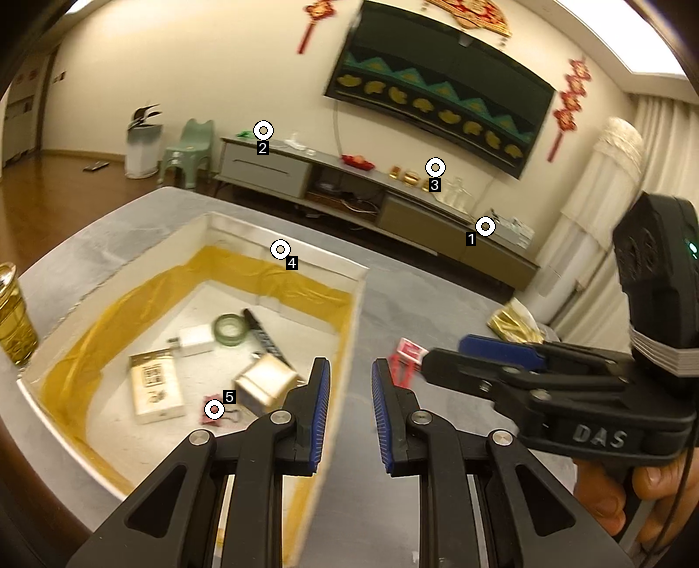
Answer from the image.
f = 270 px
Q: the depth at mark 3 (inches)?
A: 62.6
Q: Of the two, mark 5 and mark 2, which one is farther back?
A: mark 2
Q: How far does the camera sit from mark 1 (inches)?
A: 64.6
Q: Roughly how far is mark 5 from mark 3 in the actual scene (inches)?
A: 71.6
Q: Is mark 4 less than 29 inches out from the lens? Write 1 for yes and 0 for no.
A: 1
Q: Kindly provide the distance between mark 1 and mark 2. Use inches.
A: 66.3
